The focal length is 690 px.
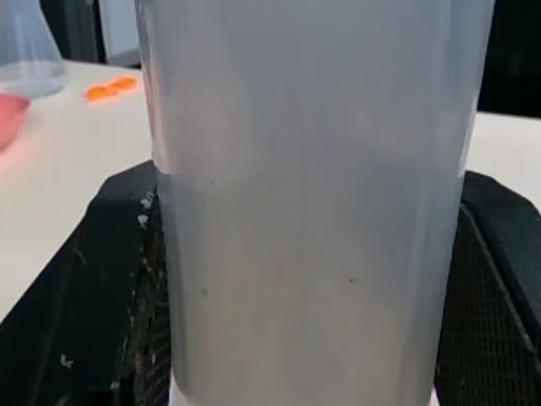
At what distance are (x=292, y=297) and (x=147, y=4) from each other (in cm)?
3.4

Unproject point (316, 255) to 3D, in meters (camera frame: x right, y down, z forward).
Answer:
(0.005, 0.005, 0.072)

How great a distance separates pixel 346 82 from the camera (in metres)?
0.065

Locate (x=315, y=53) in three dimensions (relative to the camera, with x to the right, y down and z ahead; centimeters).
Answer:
(0.4, -1.4, 6.4)

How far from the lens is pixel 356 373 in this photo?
0.080 meters

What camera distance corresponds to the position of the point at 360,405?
0.083m

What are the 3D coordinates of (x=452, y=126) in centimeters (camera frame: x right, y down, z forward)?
(1.8, -0.8, 7.1)

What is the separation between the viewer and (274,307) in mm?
76

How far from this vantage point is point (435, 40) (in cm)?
6.5

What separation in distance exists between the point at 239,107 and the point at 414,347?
35 mm

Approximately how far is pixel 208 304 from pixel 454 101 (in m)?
0.035

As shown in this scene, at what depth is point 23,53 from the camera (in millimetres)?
748

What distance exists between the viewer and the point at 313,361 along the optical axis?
79 millimetres

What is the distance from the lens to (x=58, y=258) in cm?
7.3

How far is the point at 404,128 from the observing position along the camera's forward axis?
0.222ft

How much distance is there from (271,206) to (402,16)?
23 mm

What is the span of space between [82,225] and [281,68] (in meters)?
0.030
